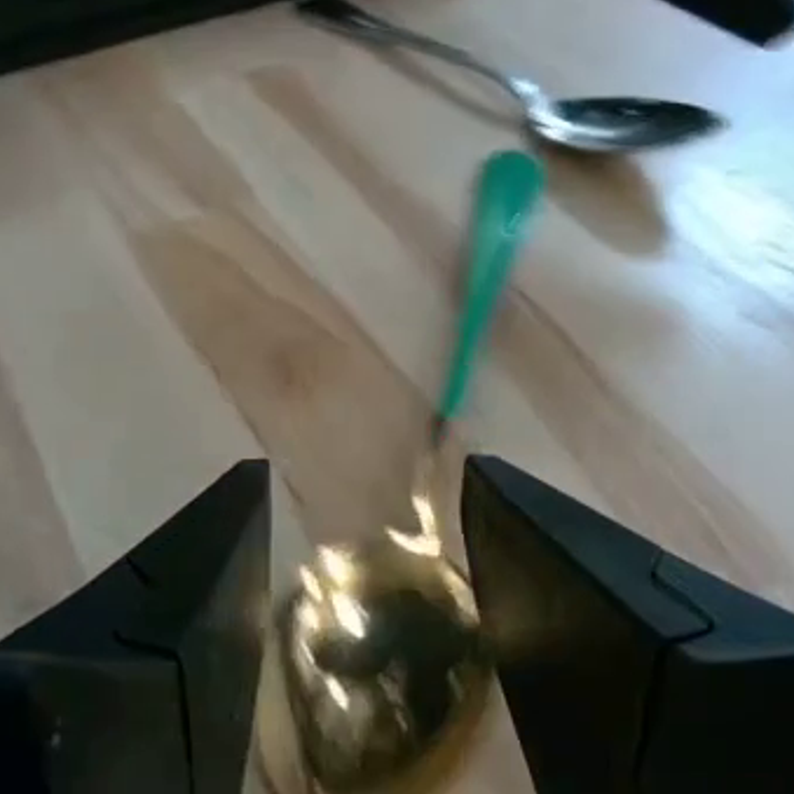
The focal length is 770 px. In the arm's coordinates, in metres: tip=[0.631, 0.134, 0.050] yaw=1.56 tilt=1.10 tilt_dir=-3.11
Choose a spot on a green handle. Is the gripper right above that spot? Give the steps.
Green handle: at (486, 258)
Going straight down, the gripper lands at: (384, 640)
Gap right in the picture ~ 0.035 m
Gap up in the picture ~ 0.108 m
Picture right, in the arm's axes = (cos(yaw), sin(yaw)) = (cos(1.56), sin(1.56)) = (0.011, 1.000)
Picture up, in the arm's axes = (-sin(yaw), cos(yaw)) = (-1.000, 0.011)
Move = gap right * picture right + gap up * picture up = 0.035 * (0.011, 1.000) + 0.108 * (-1.000, 0.011) = (-0.108, 0.036) m
Target = tip + move = (0.631, 0.134) + (-0.108, 0.036) = (0.523, 0.170) m
Length of the move = sqrt((-0.108)**2 + 0.036**2) = 0.114 m
Lined up (within 0.02 m)? 0.114 >= 0.02, so no
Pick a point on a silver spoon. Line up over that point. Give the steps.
Silver spoon: at (610, 125)
Going straight down, the gripper lands at: (384, 640)
Gap right in the picture ~ 0.078 m
Gap up in the picture ~ 0.154 m
Picture right, in the arm's axes = (cos(yaw), sin(yaw)) = (cos(1.56), sin(1.56)) = (0.011, 1.000)
Picture up, in the arm's axes = (-sin(yaw), cos(yaw)) = (-1.000, 0.011)
Move = gap right * picture right + gap up * picture up = 0.078 * (0.011, 1.000) + 0.154 * (-1.000, 0.011) = (-0.153, 0.080) m
Target = tip + move = (0.631, 0.134) + (-0.153, 0.080) = (0.478, 0.214) m
Length of the move = sqrt((-0.153)**2 + 0.080**2) = 0.173 m
Lined up before the move (within 0.02 m)? 0.173 >= 0.02, so no
